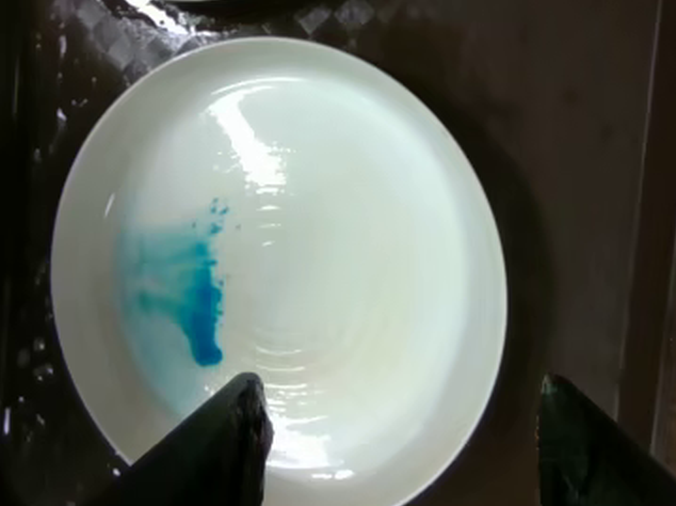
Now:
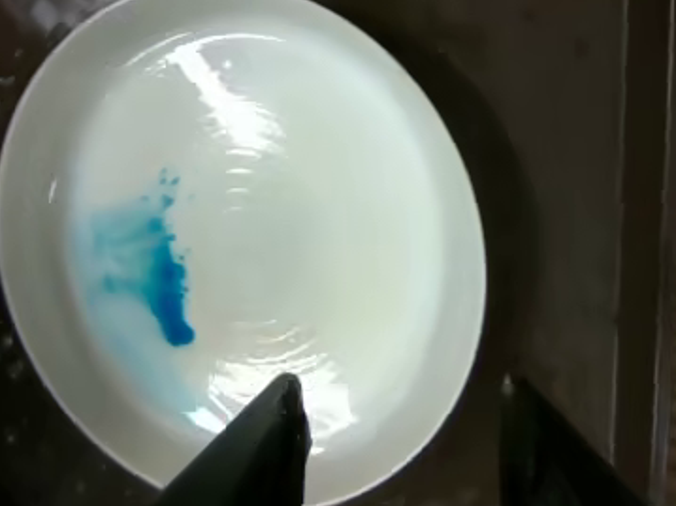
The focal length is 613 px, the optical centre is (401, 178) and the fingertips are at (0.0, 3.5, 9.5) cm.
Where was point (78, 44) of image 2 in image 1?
[157, 78]
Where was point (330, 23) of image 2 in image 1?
[387, 86]
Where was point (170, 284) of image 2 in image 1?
[205, 307]
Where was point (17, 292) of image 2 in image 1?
[60, 297]
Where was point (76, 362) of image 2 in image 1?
[107, 367]
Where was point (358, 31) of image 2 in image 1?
[412, 95]
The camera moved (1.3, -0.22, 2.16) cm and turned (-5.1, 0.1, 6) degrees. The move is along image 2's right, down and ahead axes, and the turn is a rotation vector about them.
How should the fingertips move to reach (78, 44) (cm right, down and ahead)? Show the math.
Match in image 1: (157, 78)
Lens distortion: small
With the camera's turn undone = (157, 78) rotated by (5.1, -0.1, -6) degrees = (139, 48)
Disparity in x = 139 - 78 = 61 px
Pixels from centre = 139 - 401 = -262 px
Depth = (focal length * move right - pixels from centre * move ahead) / disparity = (613 * 1.3 - (-262) * 2.16) / 61 = (796.9 - (-565.92)) / 61 = 1362.82 / 61 = 22.3 cm
Right of the camera ~ -11.9 cm
Down from the camera ~ -4.9 cm
From the fingertips = (right, down, depth) - fingertips = (-11.9, -4.9, 22.3) - (0.0, 3.5, 9.5) = (-11.9, -8.4, 12.8) cm
If I closed now, would that point be between the fingertips? no
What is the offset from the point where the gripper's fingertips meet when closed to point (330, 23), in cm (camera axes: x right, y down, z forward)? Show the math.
Match in image 1: (387, 86)
Lens distortion: small
With the camera's turn undone = (387, 86) rotated by (5.1, -0.1, -6) degrees = (373, 31)
Disparity in x = 373 - 330 = 43 px
Pixels from centre = 373 - 401 = -28 px
Depth = (focal length * move right - pixels from centre * move ahead) / disparity = (613 * 1.3 - (-28) * 2.16) / 43 = (796.9 - (-60.48)) / 43 = 857.38 / 43 = 19.9 cm
Right of the camera = (x - centre x) * depth / focal length = (330 - 401) * 19.9 / 613 = -2.3 cm
Down from the camera = (y - centre y) * depth / focal length = (23 - 178) * 19.9 / 613 = -5.0 cm
From the fingertips = (right, down, depth) - fingertips = (-2.3, -5.0, 19.9) - (0.0, 3.5, 9.5) = (-2.3, -8.5, 10.4) cm
If I closed now, would that point be between the fingertips? no
